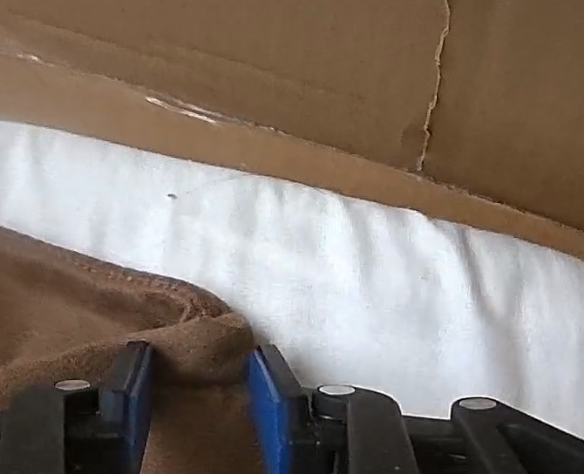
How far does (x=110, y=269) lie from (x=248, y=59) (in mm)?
79

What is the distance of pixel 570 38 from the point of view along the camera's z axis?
0.14 m

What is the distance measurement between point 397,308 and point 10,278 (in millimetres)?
106

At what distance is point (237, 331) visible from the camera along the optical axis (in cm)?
14.0

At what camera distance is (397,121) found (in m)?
0.19

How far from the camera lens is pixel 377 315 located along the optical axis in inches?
6.68

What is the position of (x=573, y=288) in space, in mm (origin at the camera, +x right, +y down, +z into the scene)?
(80, 15, 172)

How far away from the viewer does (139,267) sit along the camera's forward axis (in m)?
0.17

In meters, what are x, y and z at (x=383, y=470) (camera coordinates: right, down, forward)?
(0.011, 0.028, 0.075)

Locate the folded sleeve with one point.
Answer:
(200,355)

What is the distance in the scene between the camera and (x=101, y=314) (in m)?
0.16

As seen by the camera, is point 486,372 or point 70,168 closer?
point 486,372

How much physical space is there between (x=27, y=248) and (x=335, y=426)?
11.2 cm

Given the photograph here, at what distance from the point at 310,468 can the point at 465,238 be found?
0.10 m

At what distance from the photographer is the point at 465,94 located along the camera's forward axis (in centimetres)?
16.9

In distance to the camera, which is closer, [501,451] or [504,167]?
[501,451]

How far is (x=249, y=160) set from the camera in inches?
8.13
